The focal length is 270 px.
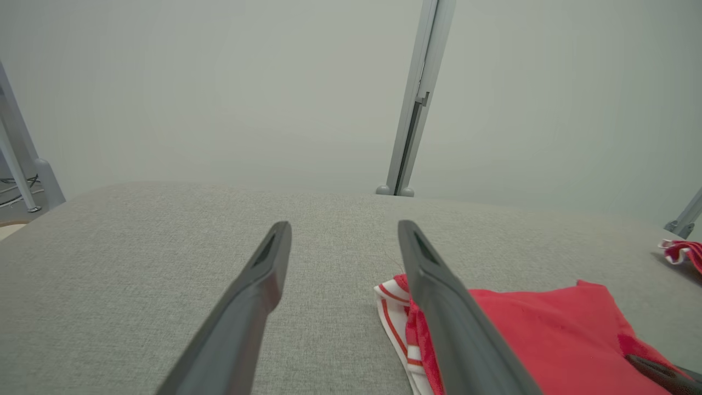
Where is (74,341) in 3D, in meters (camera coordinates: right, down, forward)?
(-0.200, 0.094, 0.182)

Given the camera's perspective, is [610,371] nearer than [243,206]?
Yes

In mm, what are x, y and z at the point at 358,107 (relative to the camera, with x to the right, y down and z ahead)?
(16, -260, 670)

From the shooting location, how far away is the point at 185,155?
0.70 m

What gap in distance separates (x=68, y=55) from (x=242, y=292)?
87.1 centimetres

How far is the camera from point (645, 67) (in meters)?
0.64

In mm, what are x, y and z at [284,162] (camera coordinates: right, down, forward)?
(-185, -134, 733)

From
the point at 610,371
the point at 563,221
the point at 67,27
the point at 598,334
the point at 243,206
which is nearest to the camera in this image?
the point at 610,371

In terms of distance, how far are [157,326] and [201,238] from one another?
11.1 cm

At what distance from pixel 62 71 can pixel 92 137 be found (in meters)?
0.16

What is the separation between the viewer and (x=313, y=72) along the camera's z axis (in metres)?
0.62

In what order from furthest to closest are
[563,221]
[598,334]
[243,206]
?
[563,221], [243,206], [598,334]

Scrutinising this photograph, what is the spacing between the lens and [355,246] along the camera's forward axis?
1.012ft

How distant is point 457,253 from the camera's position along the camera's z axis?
31.8cm

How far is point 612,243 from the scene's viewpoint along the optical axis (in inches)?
16.19

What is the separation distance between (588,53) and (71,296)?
1.01 meters

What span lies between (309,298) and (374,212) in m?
0.19

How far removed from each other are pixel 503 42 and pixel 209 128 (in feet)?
2.42

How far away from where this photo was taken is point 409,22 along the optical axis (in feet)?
1.92

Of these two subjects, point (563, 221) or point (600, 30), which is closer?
point (563, 221)

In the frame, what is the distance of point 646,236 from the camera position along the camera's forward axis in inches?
18.02

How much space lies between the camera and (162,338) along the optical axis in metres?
0.19
